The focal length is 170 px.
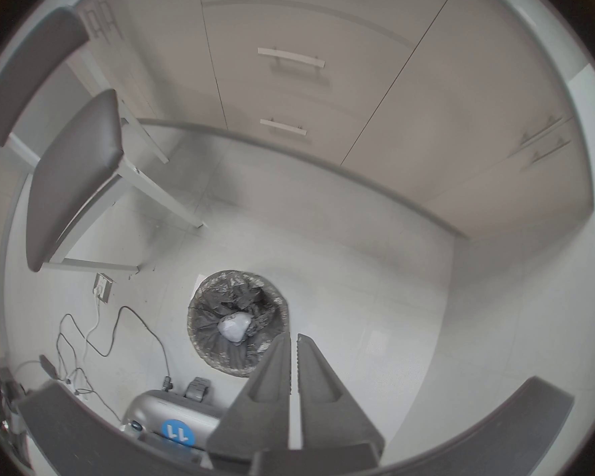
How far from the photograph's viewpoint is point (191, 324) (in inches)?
12.57

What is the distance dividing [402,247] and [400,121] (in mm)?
544

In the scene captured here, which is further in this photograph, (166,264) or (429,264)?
(429,264)

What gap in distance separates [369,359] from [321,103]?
0.925 metres

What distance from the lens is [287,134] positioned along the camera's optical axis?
54.4 cm

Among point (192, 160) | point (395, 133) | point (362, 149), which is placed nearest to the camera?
point (395, 133)

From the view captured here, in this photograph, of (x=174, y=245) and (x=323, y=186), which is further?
(x=323, y=186)

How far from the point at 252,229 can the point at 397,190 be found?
0.585 m

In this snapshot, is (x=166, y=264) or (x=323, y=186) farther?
(x=323, y=186)

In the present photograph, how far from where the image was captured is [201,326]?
0.351m

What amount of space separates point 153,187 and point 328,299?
646 millimetres

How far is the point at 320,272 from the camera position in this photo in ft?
2.114

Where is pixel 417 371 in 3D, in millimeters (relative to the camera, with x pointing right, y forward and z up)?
(612, 621, -659)

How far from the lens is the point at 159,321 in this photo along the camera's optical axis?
0.504 meters

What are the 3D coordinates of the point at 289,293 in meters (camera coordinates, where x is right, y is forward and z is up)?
(-0.030, 0.612, -0.199)

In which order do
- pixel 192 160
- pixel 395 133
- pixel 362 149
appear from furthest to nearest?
pixel 192 160 → pixel 362 149 → pixel 395 133

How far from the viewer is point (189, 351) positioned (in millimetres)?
502

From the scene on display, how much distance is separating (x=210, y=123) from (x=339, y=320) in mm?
918

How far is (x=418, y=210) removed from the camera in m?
0.765

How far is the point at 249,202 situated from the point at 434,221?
937mm

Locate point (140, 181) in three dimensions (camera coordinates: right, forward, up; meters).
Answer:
(-0.323, 0.269, 0.121)

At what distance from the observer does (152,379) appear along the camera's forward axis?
43.6 centimetres

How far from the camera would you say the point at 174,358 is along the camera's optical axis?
0.482 metres
